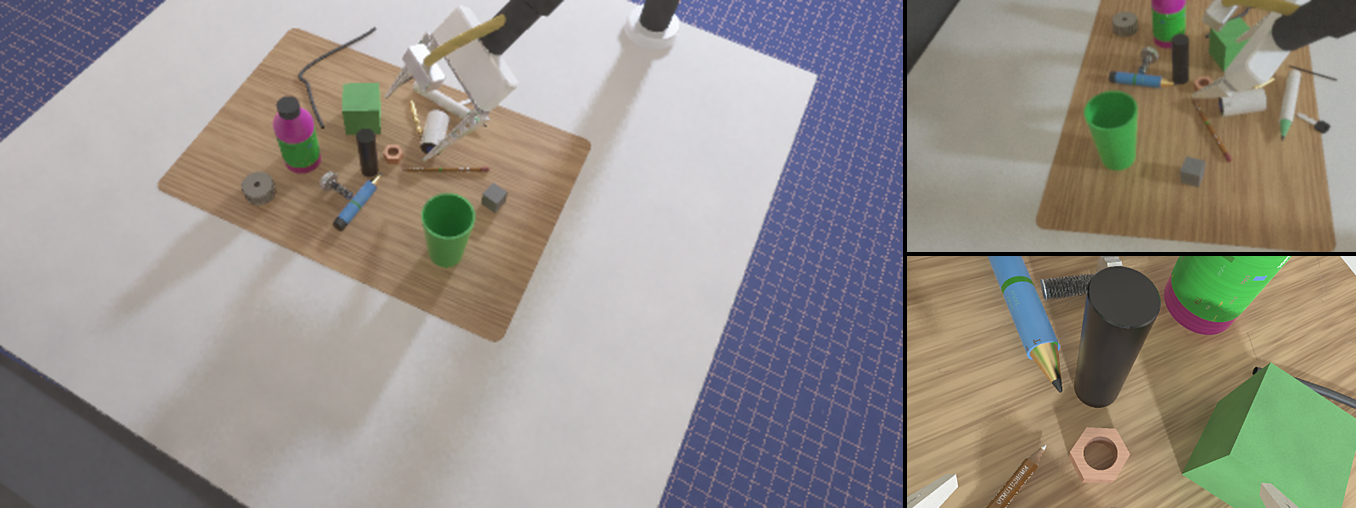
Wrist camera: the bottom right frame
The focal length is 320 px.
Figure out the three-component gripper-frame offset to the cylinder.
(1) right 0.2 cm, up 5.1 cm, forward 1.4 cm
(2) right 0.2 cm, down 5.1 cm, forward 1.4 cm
(1) right 0.2 cm, up 5.1 cm, forward 1.4 cm
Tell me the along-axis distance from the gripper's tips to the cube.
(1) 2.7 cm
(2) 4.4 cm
(1) 2.7 cm
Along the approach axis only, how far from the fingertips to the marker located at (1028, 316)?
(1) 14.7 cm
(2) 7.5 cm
(2) 7.5 cm
